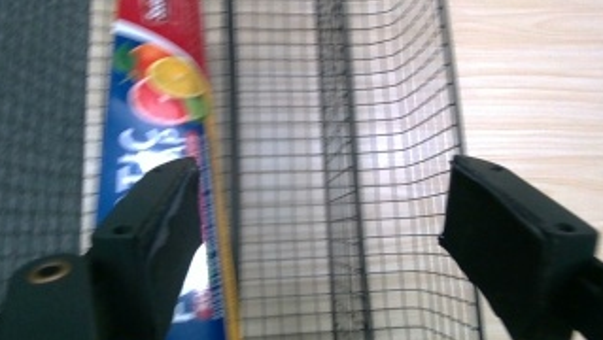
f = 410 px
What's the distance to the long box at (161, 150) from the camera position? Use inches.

roughly 7.2 in

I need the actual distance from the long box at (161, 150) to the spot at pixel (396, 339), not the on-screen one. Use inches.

roughly 9.9 in

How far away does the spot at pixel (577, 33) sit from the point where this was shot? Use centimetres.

roughly 40.4 cm

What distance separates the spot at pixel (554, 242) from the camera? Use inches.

roughly 2.7 in

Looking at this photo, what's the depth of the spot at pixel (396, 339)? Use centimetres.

roughly 33.5 cm

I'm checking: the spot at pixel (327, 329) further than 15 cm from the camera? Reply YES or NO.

YES

